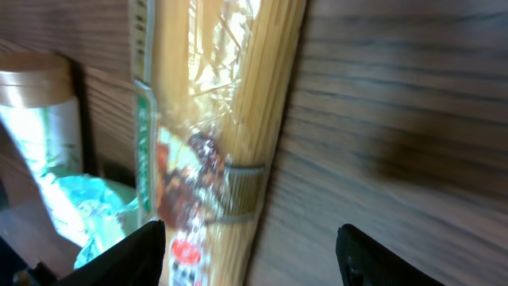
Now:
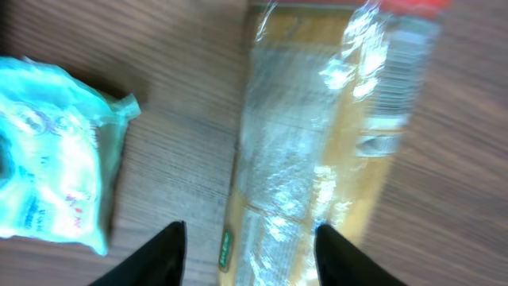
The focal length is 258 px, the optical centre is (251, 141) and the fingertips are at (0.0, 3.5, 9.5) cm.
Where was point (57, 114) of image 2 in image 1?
[99, 205]
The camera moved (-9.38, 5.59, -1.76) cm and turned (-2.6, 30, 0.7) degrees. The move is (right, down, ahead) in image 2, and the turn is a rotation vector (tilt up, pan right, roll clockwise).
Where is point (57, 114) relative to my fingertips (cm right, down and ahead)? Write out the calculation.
Same point in image 1: (99, 205)
Lens distortion: small
Without the rotation = (99, 205) rotated by (2.6, -30, -0.7) degrees = (-197, 239)
Disparity in x = -197 - 57 = -254 px
Pixels from centre = -197 - 251 = -448 px
Depth = (focal length · move right - pixels from centre · move ahead) / disparity = (258 · (-9.38) - (-448) · (-1.76)) / (-254) = (-2420.04 - 788.48) / (-254) = -3208.52 / (-254) = 12.6 cm
Right of the camera = (x - centre x) · depth / focal length = (57 - 251) · 12.6 / 258 = -9.5 cm
Down from the camera = (y - centre y) · depth / focal length = (114 - 141) · 12.6 / 258 = -1.3 cm
From the fingertips = (right, down, depth) - fingertips = (-9.5, -1.3, 12.6) - (0.0, 3.5, 9.5) = (-9.5, -4.8, 3.1) cm
Would closing now pinch that exact spot? no
